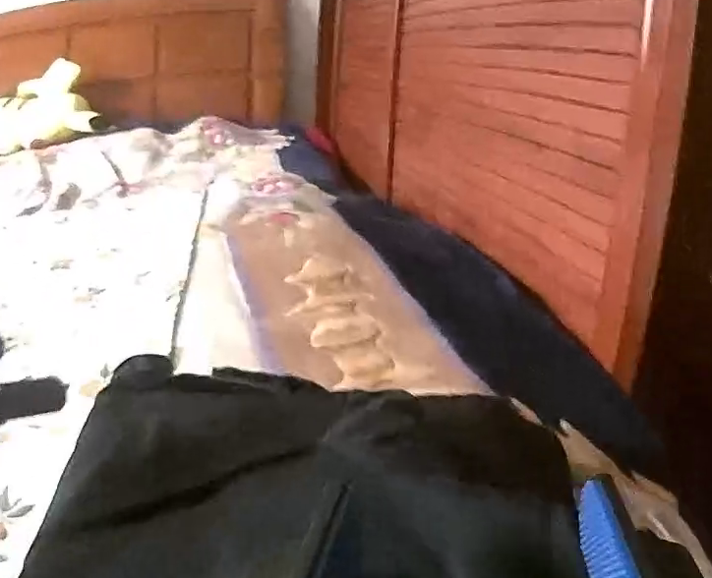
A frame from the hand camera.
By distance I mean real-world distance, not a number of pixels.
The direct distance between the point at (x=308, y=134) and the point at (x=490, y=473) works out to 62 inches.
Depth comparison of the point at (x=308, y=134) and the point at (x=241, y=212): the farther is the point at (x=308, y=134).
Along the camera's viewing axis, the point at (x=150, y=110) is 74 inches out.
